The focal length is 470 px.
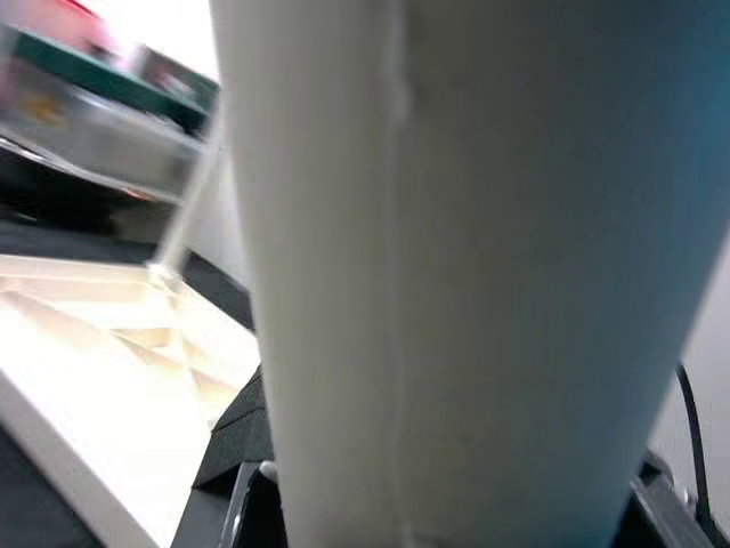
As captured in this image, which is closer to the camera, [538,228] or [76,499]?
[538,228]

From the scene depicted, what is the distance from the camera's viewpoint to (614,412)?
0.057 meters

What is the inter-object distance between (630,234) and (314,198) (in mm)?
32

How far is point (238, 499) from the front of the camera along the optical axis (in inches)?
2.69

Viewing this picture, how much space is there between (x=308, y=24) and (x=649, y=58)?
3.1 centimetres

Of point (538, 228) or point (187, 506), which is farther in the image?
point (187, 506)

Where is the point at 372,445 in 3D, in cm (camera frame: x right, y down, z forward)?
(0.0, 2.2, 6.0)

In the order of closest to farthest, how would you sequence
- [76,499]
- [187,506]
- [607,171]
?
1. [607,171]
2. [187,506]
3. [76,499]

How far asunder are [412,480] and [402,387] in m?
0.015

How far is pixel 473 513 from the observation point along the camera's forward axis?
2.42 inches

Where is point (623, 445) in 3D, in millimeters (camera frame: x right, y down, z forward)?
(33, 22, 61)

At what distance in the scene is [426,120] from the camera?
44 millimetres

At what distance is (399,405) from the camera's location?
0.184 ft

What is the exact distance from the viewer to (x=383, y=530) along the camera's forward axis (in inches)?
2.57

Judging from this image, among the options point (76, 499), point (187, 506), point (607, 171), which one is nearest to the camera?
point (607, 171)

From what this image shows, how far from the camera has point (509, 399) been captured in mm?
54

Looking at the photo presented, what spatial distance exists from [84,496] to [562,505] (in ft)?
1.095

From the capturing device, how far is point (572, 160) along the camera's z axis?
43 mm

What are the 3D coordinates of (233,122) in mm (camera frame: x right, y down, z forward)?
(-16, -18, 53)

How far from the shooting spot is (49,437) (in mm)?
311

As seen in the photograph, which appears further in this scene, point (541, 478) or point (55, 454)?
point (55, 454)

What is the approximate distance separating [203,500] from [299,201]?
48 mm

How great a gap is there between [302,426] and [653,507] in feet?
0.171
